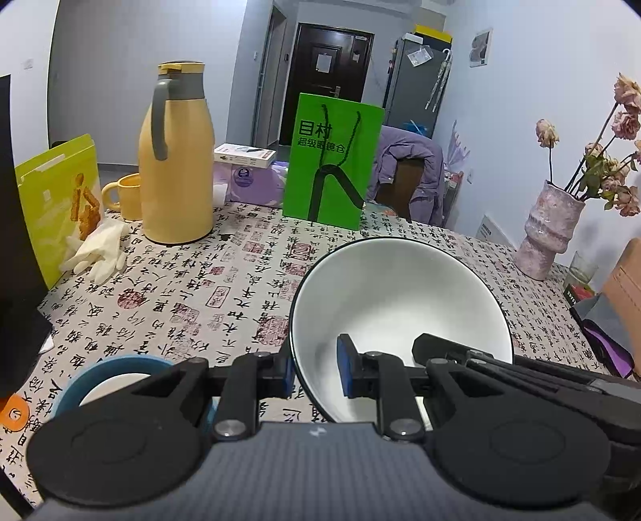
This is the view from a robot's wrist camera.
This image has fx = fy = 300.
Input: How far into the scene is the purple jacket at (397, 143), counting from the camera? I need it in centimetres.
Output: approx. 122.2 centimetres
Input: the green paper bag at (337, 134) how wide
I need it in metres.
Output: approx. 0.174 metres
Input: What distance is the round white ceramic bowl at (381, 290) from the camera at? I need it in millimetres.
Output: approx. 177 millimetres
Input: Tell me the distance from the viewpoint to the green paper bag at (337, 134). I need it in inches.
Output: approx. 22.4 inches
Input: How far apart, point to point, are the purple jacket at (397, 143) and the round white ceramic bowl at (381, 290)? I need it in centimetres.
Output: approx. 122.5 centimetres
